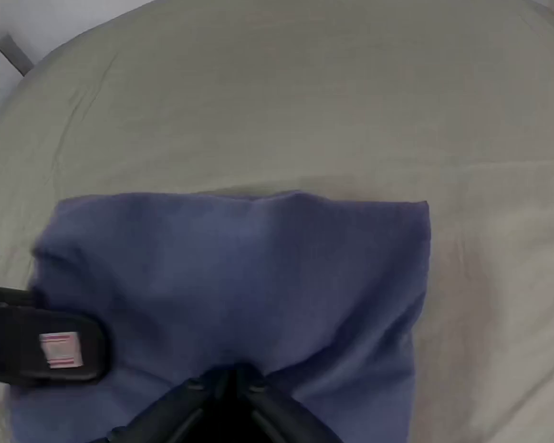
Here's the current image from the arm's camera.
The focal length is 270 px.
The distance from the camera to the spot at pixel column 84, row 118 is twenty-six centimetres.
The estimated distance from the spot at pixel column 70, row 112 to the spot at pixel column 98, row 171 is nineteen centimetres.
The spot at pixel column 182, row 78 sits twenty-five centimetres from the camera.
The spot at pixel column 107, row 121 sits twenty-four centimetres from the camera.
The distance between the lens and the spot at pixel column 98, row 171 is twenty centimetres.
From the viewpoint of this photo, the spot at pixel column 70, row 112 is twenty-nine centimetres away.
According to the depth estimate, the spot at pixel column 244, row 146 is eighteen centimetres from the camera.
